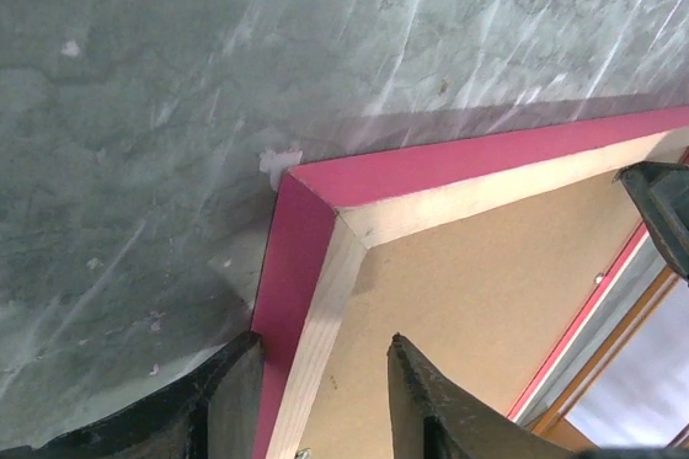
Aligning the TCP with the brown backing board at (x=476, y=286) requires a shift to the right.
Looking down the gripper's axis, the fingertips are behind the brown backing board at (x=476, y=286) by 6.2 cm.
